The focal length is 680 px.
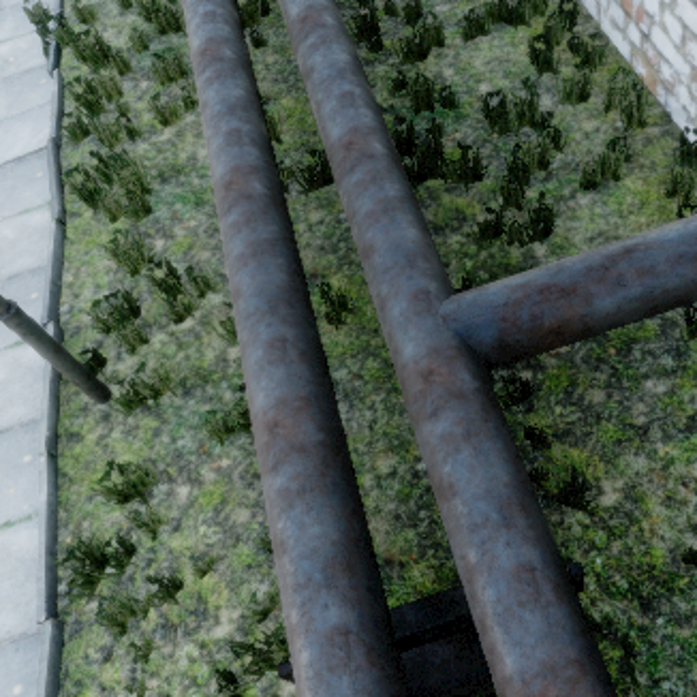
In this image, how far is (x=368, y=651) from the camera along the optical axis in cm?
348

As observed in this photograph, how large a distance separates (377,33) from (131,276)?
4370mm

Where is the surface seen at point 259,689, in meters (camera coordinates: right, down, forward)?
(-0.60, 2.39, 4.73)

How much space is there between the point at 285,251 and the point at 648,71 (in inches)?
177

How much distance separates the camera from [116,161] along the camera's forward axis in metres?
7.84

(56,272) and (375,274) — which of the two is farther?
(56,272)

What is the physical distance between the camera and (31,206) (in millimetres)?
8594

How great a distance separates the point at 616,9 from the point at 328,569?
678 centimetres

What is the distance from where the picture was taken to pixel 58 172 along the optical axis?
872cm

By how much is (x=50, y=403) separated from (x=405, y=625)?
405 cm

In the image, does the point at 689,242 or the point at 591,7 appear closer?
the point at 689,242

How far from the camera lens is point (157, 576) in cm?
544

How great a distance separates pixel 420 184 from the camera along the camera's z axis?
23.5 feet

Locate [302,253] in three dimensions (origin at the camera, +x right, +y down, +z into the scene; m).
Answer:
(-0.41, -0.93, 7.04)

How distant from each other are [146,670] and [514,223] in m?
4.72

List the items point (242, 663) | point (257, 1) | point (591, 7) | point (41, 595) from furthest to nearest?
point (257, 1) → point (591, 7) → point (41, 595) → point (242, 663)

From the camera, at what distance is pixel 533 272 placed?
4593 millimetres

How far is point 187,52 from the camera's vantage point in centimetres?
971

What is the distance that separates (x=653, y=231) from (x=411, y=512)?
8.80 feet

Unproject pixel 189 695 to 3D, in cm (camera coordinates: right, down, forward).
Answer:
(-110, 246, 484)

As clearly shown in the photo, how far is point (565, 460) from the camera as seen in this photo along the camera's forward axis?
199 inches

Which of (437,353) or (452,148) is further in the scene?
(452,148)

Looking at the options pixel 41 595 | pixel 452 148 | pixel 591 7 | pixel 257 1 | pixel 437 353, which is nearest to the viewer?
pixel 437 353
